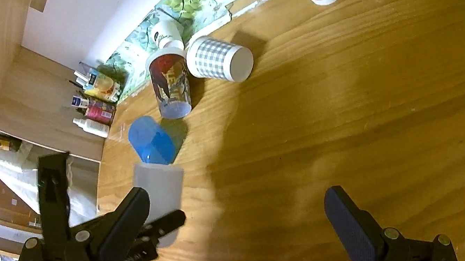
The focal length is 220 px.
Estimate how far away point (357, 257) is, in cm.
6.8
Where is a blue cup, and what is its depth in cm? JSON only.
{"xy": [150, 141], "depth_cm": 34.2}
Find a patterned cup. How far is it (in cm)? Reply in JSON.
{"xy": [212, 59], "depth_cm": 29.4}
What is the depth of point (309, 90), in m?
0.252
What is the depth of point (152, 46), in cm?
56.2
